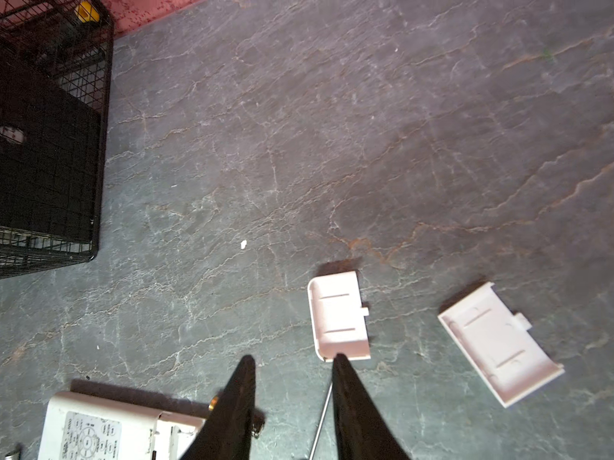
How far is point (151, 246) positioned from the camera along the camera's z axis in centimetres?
24.4

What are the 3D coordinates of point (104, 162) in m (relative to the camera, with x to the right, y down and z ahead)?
(-0.231, -0.072, 0.278)

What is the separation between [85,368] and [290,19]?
378mm

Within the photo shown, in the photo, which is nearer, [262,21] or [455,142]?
[455,142]

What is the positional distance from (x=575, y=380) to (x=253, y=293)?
21.0cm

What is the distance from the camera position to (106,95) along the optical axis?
0.961ft

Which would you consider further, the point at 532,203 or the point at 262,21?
the point at 262,21

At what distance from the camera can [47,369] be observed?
24.2cm

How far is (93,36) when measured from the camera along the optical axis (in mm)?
305

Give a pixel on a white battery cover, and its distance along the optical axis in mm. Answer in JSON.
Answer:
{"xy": [340, 314], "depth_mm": 193}

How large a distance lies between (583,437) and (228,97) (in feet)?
1.144

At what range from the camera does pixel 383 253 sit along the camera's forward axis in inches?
7.87

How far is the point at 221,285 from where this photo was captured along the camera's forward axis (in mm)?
222

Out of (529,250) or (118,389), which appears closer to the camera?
(529,250)

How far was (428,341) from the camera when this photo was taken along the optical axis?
0.603 ft

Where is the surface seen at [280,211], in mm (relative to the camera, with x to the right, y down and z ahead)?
(-24, -16, 223)

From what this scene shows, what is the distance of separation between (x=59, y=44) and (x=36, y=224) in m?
0.256

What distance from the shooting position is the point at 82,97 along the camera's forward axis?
30.1cm
